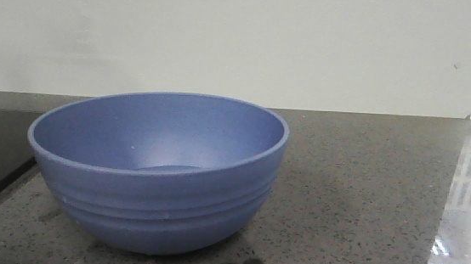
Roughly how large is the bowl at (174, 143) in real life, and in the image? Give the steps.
Physical size: about 12.2 cm
Opposite edges: (42, 173), (276, 173)
Apparent size = 276 - 42 = 234 px
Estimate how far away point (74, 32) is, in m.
0.536
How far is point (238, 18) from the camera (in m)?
0.525
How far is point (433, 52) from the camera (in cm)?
52.7
